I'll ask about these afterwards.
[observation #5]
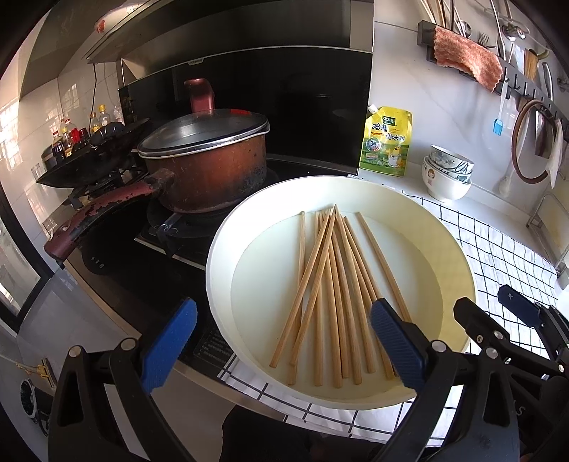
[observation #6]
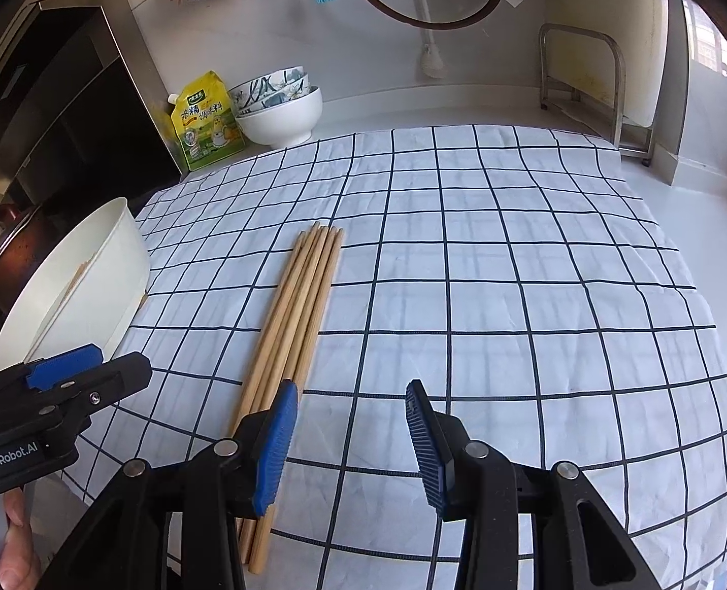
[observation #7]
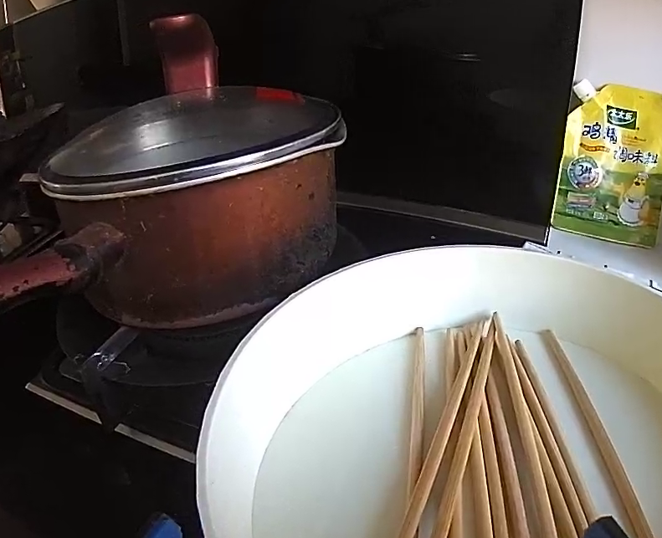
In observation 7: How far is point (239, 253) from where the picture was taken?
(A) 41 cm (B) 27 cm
B
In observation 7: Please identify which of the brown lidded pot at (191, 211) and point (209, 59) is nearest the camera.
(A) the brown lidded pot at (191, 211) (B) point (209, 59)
A
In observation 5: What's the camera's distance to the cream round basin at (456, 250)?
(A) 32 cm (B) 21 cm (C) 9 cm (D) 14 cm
B
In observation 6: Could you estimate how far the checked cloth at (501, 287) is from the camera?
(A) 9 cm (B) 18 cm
B
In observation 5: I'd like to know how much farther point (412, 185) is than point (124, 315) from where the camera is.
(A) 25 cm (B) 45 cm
A
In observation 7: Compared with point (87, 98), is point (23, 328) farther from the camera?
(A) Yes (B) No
B
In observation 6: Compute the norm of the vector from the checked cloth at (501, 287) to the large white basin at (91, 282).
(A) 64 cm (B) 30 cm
B
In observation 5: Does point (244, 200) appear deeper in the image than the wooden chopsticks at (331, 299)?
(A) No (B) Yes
B
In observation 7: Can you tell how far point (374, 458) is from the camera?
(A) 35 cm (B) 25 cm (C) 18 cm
B
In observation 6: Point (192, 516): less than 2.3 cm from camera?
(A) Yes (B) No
B
